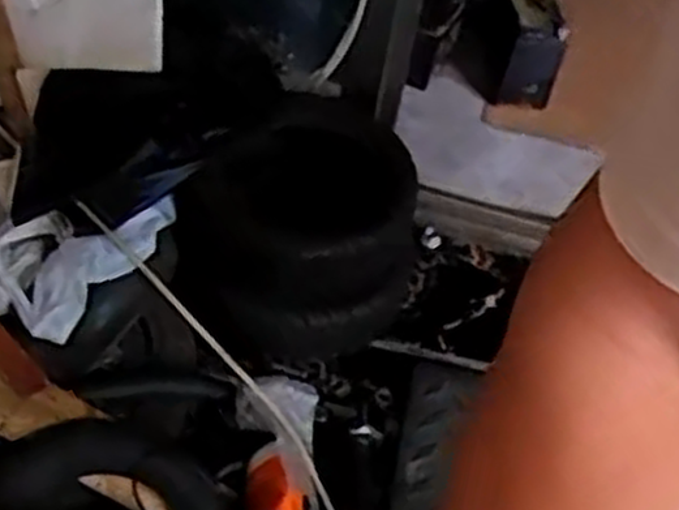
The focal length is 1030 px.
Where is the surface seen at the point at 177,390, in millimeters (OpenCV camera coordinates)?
(-169, 142, 1070)

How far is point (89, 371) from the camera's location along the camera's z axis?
1.055m

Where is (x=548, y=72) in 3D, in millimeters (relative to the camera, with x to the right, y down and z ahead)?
(289, -254, 1468)

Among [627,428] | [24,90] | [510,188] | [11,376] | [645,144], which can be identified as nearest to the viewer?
[645,144]

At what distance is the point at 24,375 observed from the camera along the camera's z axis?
919 millimetres

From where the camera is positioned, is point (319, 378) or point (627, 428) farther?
point (319, 378)

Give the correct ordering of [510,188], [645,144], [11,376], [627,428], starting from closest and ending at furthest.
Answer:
[645,144], [627,428], [11,376], [510,188]

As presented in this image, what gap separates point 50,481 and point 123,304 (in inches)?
7.55

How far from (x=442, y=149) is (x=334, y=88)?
11.21 inches

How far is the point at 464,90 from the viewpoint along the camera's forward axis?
1.492 metres

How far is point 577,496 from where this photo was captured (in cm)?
37.9

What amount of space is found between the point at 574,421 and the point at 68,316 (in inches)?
28.54

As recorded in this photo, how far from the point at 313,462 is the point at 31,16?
0.563 metres

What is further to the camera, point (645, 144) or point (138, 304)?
point (138, 304)

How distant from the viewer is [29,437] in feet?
3.172

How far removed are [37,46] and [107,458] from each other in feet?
1.486

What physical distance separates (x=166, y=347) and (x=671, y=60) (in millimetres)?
869

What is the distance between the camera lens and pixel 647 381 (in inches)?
14.04

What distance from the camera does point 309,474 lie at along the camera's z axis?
3.428ft

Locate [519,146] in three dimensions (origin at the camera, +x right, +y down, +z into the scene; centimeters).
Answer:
(24.3, -14.6, 142.5)

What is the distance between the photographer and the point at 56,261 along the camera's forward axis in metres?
1.011

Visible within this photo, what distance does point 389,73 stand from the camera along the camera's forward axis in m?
1.197

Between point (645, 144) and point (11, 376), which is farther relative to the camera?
point (11, 376)
